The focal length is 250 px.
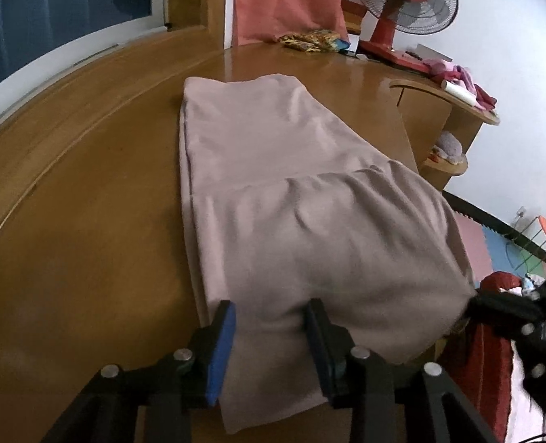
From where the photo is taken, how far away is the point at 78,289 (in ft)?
0.462

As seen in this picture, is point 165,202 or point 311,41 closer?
point 165,202

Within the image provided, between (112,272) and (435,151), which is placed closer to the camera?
(112,272)

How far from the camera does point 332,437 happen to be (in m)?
0.097

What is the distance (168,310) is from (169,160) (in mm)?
156

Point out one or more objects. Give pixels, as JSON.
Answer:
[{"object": "cloth", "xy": [275, 191]}, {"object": "table", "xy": [73, 215]}]

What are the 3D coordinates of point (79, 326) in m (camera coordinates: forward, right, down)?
(0.123, -0.135, 0.069)

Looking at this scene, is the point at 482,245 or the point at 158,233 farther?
the point at 482,245

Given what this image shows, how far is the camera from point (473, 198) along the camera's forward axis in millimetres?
1179

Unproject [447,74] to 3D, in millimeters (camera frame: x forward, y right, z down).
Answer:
(643, 647, -570)

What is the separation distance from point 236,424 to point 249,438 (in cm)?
1.3

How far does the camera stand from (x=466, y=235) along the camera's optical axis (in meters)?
1.199

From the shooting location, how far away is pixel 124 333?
0.127 m

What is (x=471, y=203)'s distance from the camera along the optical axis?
47.71 inches

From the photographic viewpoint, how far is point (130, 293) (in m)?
0.145

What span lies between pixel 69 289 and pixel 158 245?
0.085 meters

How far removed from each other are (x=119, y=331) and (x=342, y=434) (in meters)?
0.151

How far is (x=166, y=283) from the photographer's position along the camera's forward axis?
6.02 inches
